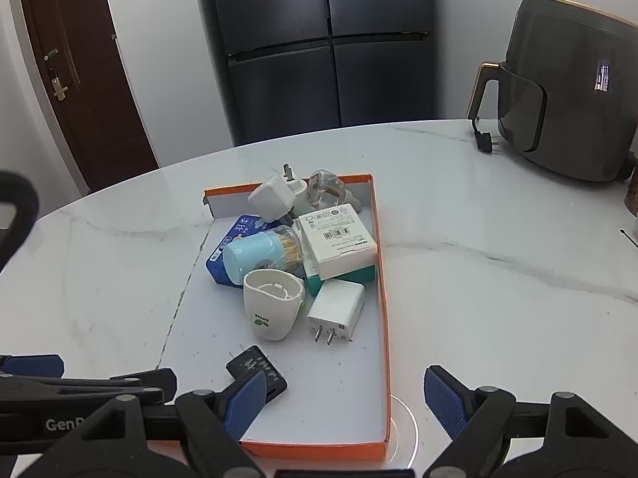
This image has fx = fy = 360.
- Need the closer of the brown door near (78, 71) and the white plug adapter near (338, 310) to the camera. Reply in plain English.
- Looks like the white plug adapter.
- Which of these is closer to the viewer: the black fridge near (319, 47) or the orange-rimmed box lid near (383, 317)? Reply in plain English.
- That would be the orange-rimmed box lid.
- How far into the scene is the blue cylinder near (253, 256), counting from the camera? Reply in plain English.
- It's about 31.4cm away.
- How wide do my fingers need to spread to hold the white plug adapter near (338, 310)? Reply in plain English.
- 4.3cm
- Looking at this photo, what's the depth of the white carton near (338, 237)? Reply in plain English.
- It's 33.4cm away.
- How far is the black fridge near (319, 47) away from the white carton near (338, 237)? Reply in plain English.
- ~116.0cm
